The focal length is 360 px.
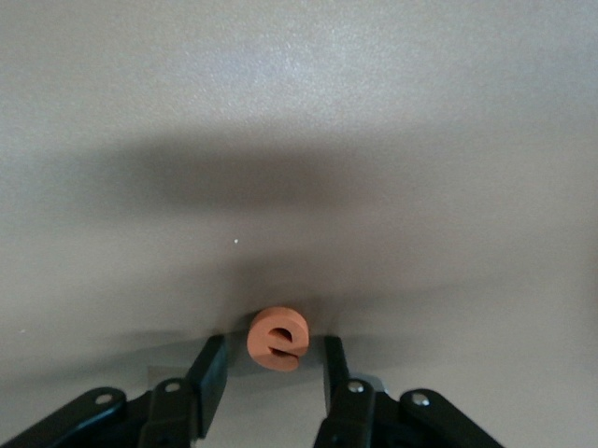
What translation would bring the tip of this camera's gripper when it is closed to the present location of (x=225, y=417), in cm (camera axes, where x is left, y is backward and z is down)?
(2.4, 0.0, 2.8)

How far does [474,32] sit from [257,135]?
0.277 ft

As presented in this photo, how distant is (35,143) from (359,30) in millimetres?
123

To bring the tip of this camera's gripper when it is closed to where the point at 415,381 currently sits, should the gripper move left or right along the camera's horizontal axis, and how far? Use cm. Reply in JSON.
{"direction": "right", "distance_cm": 6.2}

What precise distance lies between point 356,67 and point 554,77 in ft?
0.238

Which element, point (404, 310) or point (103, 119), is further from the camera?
point (404, 310)

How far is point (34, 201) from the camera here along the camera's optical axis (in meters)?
0.136

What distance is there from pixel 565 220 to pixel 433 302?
62 millimetres

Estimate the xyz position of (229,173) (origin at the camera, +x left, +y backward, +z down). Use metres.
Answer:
(0.027, -0.136, -0.020)

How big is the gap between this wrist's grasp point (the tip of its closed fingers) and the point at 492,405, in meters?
0.103

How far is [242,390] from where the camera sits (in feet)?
0.527

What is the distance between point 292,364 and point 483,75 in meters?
0.134

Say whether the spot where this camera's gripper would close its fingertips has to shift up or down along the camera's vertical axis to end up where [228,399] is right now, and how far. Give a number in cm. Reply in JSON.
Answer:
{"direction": "down", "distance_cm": 1.9}

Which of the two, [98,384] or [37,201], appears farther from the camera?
[98,384]

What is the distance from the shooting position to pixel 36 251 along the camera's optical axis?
0.141 metres

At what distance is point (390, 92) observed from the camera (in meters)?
0.130

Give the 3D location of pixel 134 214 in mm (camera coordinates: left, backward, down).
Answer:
(64, -138, -4)

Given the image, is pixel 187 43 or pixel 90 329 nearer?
pixel 187 43

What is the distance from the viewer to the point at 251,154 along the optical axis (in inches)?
5.28

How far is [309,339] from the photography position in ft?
0.508

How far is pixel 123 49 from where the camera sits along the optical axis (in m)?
0.123

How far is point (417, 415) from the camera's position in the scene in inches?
3.96

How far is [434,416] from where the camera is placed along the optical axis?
0.100 metres

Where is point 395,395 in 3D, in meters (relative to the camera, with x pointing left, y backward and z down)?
(-0.043, -0.164, 0.077)

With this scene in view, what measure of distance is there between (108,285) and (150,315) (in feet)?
0.069
